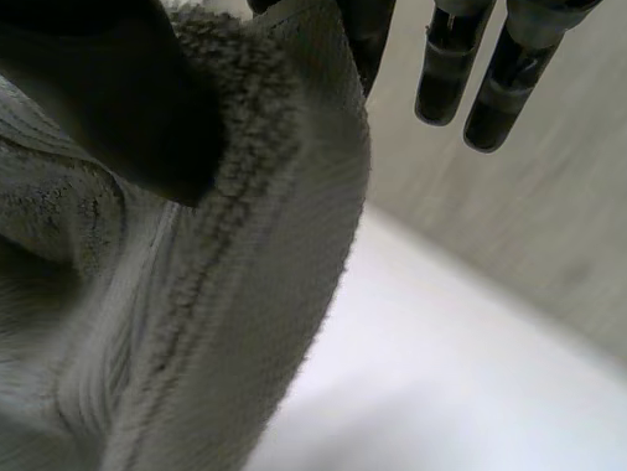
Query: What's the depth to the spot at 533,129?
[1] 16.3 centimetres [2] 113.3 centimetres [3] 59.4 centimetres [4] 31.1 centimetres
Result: 3
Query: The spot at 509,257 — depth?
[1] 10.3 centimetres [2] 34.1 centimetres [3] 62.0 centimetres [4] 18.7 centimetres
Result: 3
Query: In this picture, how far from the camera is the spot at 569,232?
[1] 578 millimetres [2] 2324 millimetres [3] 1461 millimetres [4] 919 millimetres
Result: 1
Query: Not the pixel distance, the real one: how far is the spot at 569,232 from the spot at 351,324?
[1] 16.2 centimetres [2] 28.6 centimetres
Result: 2
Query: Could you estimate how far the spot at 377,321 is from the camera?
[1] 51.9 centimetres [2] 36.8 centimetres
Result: 1
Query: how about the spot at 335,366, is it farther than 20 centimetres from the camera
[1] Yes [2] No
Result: 1
